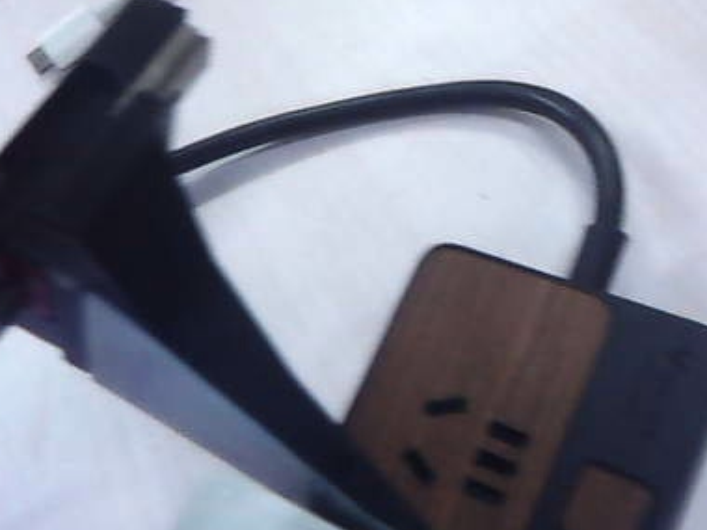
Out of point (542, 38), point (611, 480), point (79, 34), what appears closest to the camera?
point (611, 480)

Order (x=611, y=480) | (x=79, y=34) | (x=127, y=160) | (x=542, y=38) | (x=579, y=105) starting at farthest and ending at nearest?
1. (x=79, y=34)
2. (x=542, y=38)
3. (x=579, y=105)
4. (x=611, y=480)
5. (x=127, y=160)

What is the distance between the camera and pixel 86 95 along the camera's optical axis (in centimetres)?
11.4

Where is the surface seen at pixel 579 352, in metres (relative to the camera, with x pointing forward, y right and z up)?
(0.161, 0.043, -0.017)

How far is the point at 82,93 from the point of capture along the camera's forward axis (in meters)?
0.114

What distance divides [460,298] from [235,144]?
0.088 metres

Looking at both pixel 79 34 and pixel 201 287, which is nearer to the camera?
pixel 201 287

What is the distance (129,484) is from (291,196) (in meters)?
0.084

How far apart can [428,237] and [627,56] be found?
0.216ft

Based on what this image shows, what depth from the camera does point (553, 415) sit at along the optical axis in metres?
0.159

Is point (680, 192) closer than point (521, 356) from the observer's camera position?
No

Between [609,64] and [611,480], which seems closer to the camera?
[611,480]

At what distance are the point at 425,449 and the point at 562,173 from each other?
0.081 m

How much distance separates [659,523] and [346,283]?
0.094 m

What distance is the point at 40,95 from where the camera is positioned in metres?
0.257

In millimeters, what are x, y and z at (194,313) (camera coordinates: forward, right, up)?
(115, -22, -7)

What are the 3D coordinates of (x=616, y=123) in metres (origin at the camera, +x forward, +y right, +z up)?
(0.207, 0.064, 0.034)

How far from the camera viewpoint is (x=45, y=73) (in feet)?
0.851

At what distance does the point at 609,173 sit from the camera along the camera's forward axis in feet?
0.601

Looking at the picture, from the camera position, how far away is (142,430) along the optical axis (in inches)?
8.45

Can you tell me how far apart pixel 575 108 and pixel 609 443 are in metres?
0.080

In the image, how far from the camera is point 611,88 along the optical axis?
0.210 meters

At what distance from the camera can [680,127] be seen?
0.202 meters
